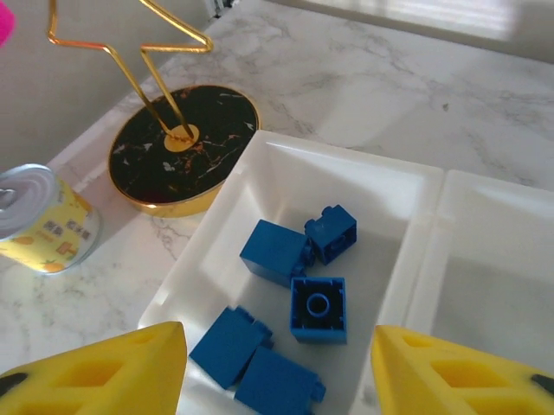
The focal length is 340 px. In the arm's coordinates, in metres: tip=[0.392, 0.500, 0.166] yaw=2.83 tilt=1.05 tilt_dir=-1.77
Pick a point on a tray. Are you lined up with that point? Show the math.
Tray: at (407, 259)
Spot straight below the gripper: (318, 392)
Gap right in the picture ≈ 0.051 m
Gap up in the picture ≈ 0.052 m
Picture right, in the arm's axes = (cos(yaw), sin(yaw)) = (cos(2.83), sin(2.83)) = (-0.952, 0.307)
Picture up, in the arm's axes = (-sin(yaw), cos(yaw)) = (-0.307, -0.952)
Move = gap right * picture right + gap up * picture up = 0.051 * (-0.952, 0.307) + 0.052 * (-0.307, -0.952) = (-0.065, -0.034) m
New position = tip + move = (0.392, 0.500) + (-0.065, -0.034) = (0.327, 0.466) m
Distance to move = sqrt((-0.065)^2 + (-0.034)^2) = 0.073 m
Lined up (within 0.02 m)? 0.073 >= 0.02, so no
